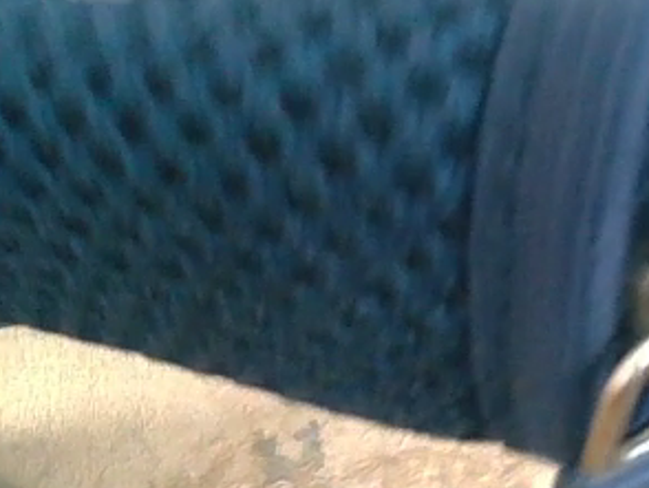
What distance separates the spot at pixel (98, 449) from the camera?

17cm

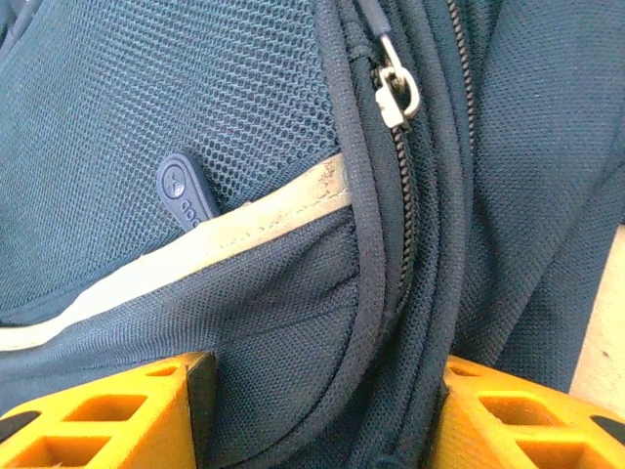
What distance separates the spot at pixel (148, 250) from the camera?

9cm

